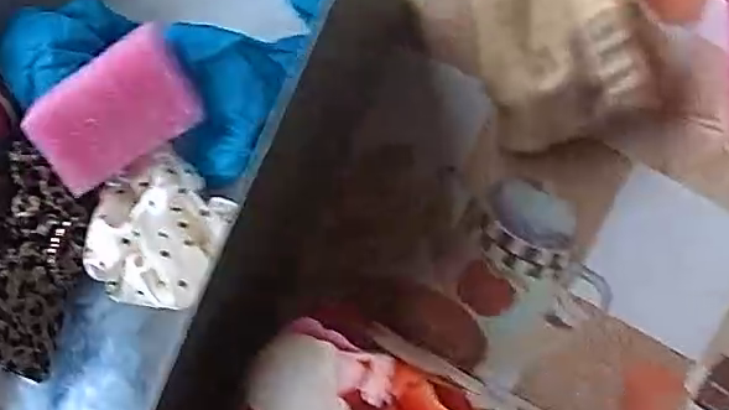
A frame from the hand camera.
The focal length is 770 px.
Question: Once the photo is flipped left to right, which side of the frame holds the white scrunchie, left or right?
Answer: Right.

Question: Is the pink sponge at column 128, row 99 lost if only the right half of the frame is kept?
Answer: Yes.

